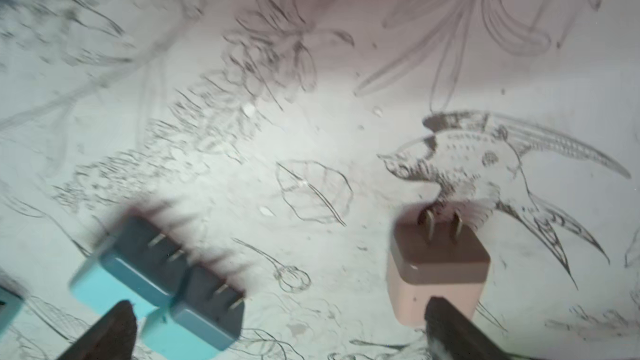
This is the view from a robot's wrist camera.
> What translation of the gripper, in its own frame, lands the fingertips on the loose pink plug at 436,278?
0.074 m right, then 0.037 m down, then 0.048 m forward
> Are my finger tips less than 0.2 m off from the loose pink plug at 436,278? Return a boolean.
true
